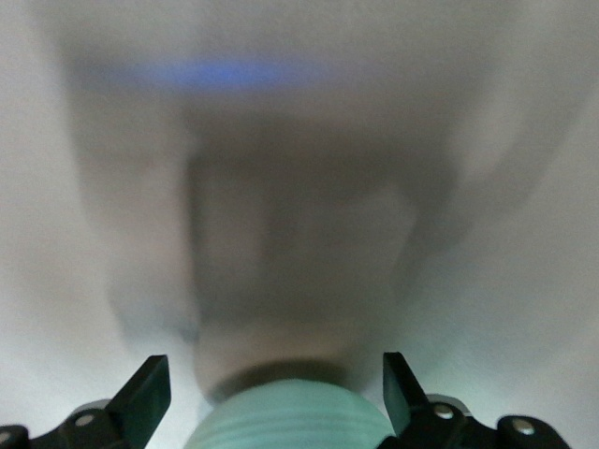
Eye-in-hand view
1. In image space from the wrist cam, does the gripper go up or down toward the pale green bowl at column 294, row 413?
down
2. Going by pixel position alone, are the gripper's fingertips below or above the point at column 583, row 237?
below
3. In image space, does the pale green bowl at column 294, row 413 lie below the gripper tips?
yes
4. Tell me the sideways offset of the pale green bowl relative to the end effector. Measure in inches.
right 0.3
